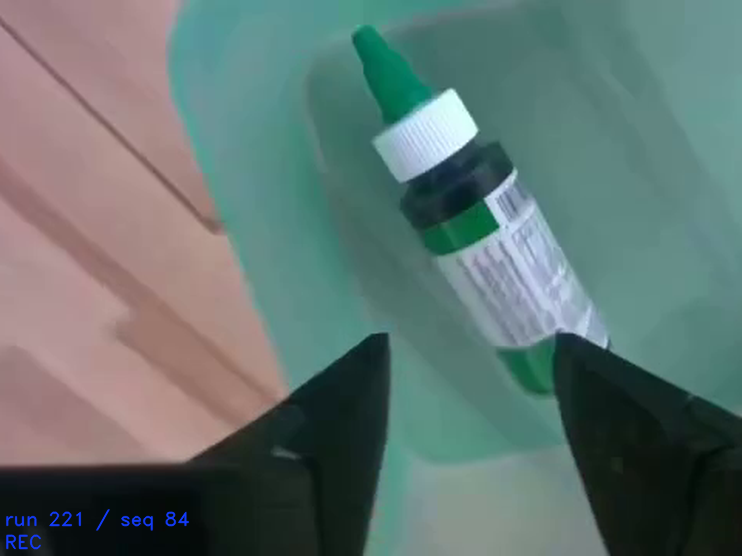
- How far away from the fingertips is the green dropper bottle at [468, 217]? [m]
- 0.036 m
